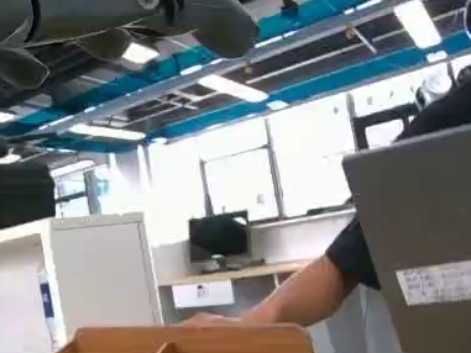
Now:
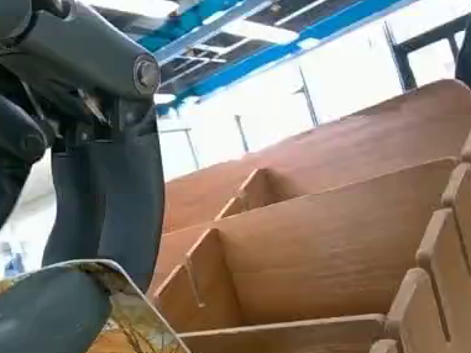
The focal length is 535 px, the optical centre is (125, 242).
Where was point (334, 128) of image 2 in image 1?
[225, 331]
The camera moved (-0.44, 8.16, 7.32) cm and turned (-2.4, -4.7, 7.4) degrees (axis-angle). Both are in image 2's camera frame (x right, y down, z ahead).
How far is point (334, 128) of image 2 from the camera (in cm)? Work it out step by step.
Same point in image 1: (225, 331)
Lens distortion: small
Without the rotation = (225, 331) rotated by (2.4, 4.7, -7.4) degrees = (280, 293)
Disparity in y = 293 - 128 = 165 px
Pixels from centre = 293 - 242 = 51 px
Depth = (focal length × move down - pixels from centre × move ahead) / disparity = (535 × 8.16 - 51 × 7.32) / 165 = (4365.6 - 373.32) / 165 = 3992.28 / 165 = 24.2 cm
